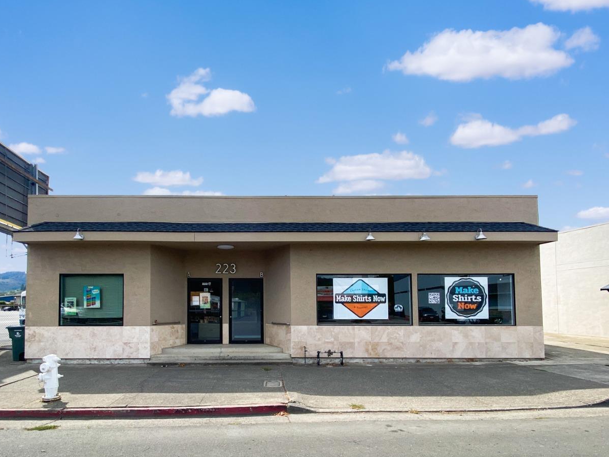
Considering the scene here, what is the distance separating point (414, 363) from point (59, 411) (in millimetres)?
9027

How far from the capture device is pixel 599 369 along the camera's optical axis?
13.3m

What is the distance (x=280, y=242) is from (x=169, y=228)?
9.95 ft

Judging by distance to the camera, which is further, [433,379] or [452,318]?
[452,318]

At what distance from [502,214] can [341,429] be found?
30.5 feet

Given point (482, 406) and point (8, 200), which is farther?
point (8, 200)

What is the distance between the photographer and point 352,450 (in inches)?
275

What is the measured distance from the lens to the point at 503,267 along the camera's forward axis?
1477 centimetres

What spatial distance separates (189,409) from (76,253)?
717cm

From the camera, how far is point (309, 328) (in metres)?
14.2

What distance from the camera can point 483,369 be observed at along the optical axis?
522 inches

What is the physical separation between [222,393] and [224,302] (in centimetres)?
580

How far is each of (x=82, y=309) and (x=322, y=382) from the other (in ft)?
23.6

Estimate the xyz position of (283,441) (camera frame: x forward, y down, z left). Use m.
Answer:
(7.42, 3.08, 0.31)

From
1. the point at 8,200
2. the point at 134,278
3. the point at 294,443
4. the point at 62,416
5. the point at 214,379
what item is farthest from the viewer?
the point at 8,200

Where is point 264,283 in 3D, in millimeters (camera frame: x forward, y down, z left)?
(16100, 1722, 1274)

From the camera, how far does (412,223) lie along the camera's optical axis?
576 inches

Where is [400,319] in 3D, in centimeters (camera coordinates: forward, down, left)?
(1453, 259, -271)

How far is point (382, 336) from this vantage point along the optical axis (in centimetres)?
1437

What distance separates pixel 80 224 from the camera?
14015mm

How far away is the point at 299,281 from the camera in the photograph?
47.2 feet

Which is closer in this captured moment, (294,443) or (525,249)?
(294,443)

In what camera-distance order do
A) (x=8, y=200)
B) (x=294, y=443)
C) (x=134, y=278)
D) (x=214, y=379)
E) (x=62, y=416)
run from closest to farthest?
(x=294, y=443), (x=62, y=416), (x=214, y=379), (x=134, y=278), (x=8, y=200)
